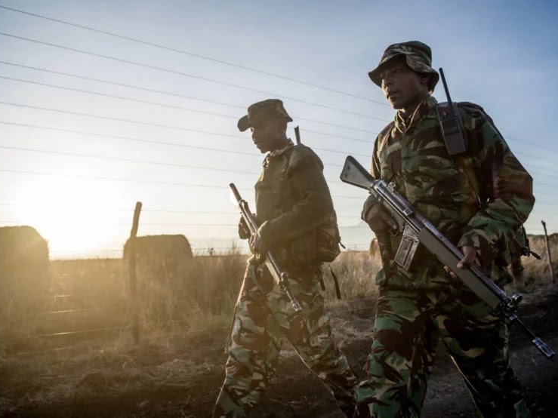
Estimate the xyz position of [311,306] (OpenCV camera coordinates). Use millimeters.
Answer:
(218, 656, 2549)

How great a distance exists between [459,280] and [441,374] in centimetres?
301

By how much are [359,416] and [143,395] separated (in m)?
2.81

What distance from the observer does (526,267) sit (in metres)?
12.4

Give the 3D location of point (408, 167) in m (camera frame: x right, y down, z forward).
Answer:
(0.69, -0.22, 2.01)

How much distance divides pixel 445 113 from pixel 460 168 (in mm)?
285

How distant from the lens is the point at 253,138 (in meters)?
3.00

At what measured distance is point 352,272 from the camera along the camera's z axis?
998cm

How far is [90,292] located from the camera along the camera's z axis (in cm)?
971

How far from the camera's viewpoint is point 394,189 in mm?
2074

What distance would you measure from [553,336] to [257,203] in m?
5.38

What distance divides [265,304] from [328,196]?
0.89 meters

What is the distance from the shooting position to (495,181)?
5.81ft

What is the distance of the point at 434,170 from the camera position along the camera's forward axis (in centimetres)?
191

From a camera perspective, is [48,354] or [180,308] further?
[180,308]

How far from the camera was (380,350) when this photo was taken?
181 centimetres

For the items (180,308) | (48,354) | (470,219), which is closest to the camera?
(470,219)

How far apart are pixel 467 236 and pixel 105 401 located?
11.8 ft

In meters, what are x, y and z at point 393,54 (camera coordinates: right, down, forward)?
(0.62, -0.83, 2.04)

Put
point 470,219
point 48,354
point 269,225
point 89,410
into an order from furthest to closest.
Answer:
point 48,354 > point 89,410 > point 269,225 > point 470,219

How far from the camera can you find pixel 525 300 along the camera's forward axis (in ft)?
27.8

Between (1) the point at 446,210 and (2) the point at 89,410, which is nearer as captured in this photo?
(1) the point at 446,210

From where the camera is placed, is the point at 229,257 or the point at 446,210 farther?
the point at 229,257
